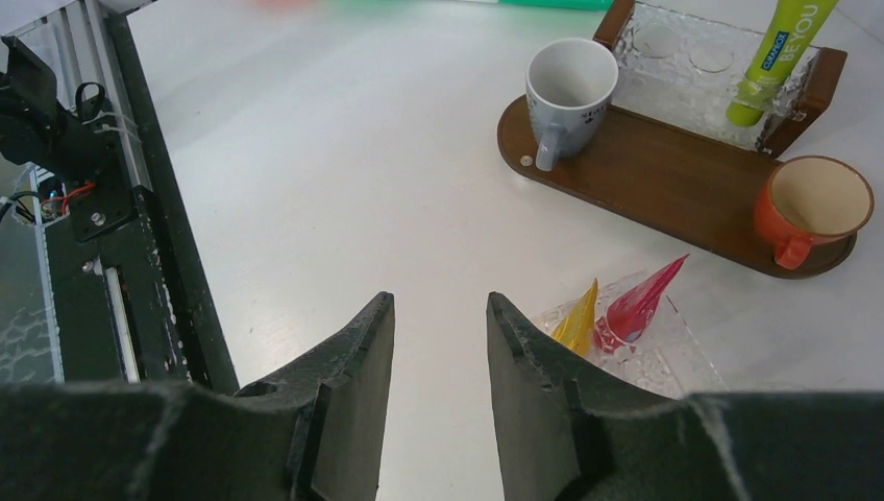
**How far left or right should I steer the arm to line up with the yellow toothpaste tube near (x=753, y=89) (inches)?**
Should be 10.2 inches to the right.

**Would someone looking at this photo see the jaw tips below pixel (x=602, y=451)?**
No.

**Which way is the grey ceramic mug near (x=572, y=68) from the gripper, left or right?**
Going by the photo, right.

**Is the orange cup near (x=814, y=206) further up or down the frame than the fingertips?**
The orange cup near (x=814, y=206) is further up in the frame.

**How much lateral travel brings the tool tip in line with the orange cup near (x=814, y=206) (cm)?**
Something like 27.1 centimetres to the right.

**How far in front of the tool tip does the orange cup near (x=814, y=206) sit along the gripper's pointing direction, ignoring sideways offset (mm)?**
147 millimetres.

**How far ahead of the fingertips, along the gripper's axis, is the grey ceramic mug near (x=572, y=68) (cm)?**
The grey ceramic mug near (x=572, y=68) is 26.4 centimetres ahead.

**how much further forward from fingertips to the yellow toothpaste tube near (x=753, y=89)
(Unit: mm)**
It's 256 millimetres.

